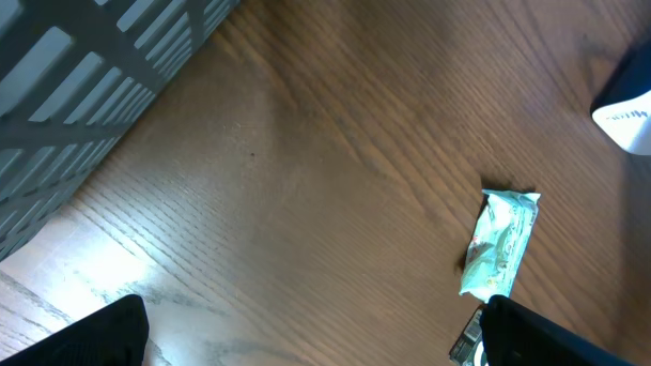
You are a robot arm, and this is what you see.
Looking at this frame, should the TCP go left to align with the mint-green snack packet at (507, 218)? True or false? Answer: False
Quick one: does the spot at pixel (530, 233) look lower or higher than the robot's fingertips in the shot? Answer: Higher
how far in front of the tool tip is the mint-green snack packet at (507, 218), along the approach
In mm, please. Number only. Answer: 218
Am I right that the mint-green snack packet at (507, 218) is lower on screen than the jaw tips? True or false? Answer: False
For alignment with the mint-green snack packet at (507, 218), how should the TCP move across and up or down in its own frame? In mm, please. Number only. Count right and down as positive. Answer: (189, 96)
